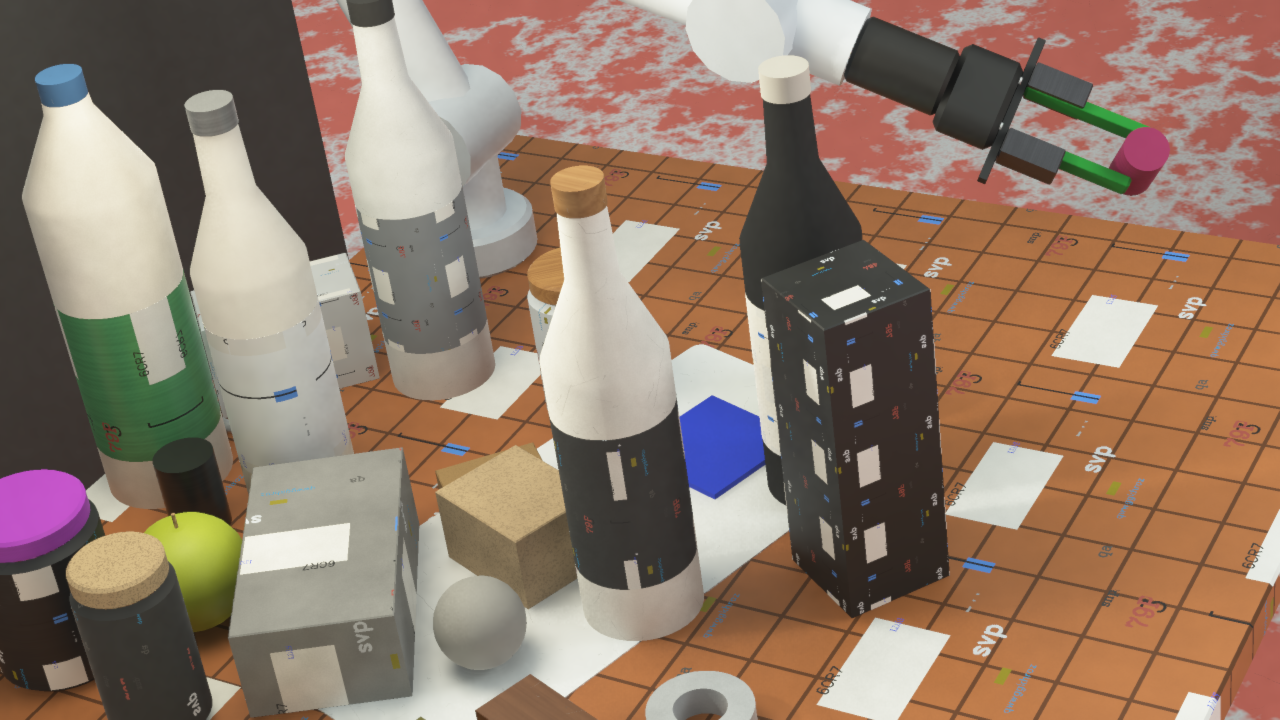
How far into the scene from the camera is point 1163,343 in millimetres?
1634

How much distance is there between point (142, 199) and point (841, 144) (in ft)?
6.28

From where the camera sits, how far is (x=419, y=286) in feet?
5.37

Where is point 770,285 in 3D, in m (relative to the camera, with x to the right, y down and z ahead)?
(0.076, -0.043, 1.361)

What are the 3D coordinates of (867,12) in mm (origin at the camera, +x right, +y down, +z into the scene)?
(151, -230, 1552)

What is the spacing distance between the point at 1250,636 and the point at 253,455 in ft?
2.12

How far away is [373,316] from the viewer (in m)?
1.80

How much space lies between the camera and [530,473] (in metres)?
1.50

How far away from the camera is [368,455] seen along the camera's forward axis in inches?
59.98

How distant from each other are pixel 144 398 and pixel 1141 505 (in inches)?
25.90

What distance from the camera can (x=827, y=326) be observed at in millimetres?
1315

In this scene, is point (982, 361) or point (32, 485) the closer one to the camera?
point (32, 485)

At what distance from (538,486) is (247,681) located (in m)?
0.22

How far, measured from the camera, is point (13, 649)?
144.1 cm

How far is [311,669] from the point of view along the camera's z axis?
1.40 m

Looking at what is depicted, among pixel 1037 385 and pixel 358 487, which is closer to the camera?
pixel 358 487

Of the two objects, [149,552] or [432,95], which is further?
[432,95]
